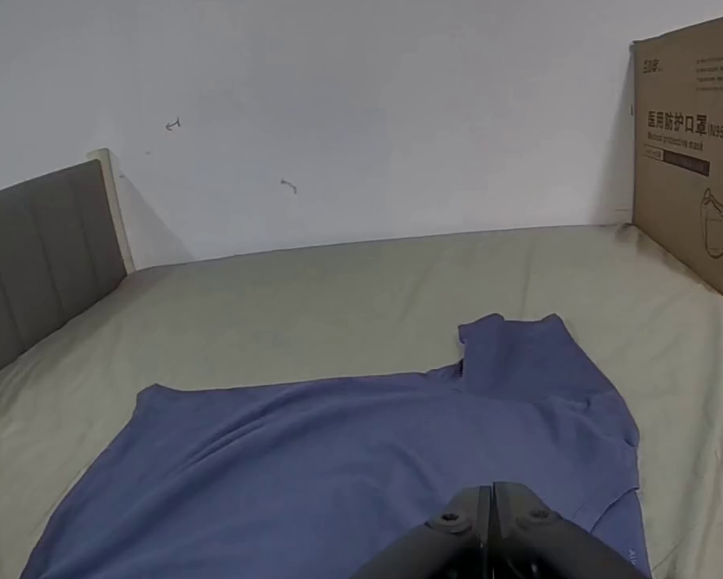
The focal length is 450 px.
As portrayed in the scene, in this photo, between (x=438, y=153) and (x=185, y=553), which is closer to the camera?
(x=185, y=553)

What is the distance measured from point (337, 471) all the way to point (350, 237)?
33.65 inches

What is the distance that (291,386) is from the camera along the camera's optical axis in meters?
0.580

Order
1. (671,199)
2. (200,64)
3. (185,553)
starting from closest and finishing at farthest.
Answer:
1. (185,553)
2. (671,199)
3. (200,64)

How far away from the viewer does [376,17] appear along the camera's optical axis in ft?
3.261

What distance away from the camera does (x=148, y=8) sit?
3.562ft

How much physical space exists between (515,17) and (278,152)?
2.263 feet

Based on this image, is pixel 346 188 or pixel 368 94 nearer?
pixel 368 94

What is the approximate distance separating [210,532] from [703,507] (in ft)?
1.440

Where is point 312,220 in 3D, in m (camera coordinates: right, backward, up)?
(-0.136, -1.226, 0.183)

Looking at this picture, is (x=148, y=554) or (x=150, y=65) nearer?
(x=148, y=554)

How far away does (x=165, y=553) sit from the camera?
0.360 m

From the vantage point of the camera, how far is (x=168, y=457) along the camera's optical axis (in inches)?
19.24

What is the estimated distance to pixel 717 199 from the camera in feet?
1.977

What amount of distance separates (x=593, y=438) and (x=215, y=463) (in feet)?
1.301

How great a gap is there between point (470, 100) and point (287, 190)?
0.531 m

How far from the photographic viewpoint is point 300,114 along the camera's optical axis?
1124 millimetres

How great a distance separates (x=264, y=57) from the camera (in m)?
1.085

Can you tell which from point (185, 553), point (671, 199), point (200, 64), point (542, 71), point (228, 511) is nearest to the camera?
point (185, 553)

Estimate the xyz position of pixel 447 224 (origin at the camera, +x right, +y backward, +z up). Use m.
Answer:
(0.221, -1.157, 0.170)

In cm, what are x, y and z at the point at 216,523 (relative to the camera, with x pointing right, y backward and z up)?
(-15.0, -38.7, -21.4)

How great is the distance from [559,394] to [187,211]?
45.66 inches

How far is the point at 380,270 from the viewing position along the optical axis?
3.111 ft
